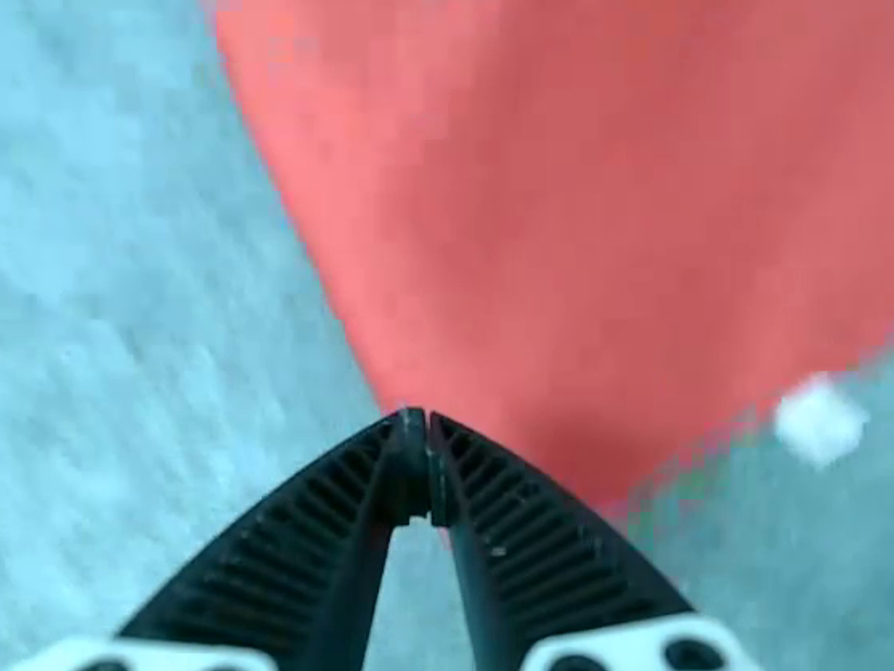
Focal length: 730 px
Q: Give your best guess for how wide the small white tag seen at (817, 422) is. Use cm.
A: About 2.5 centimetres
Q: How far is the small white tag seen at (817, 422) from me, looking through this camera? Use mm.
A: About 211 millimetres
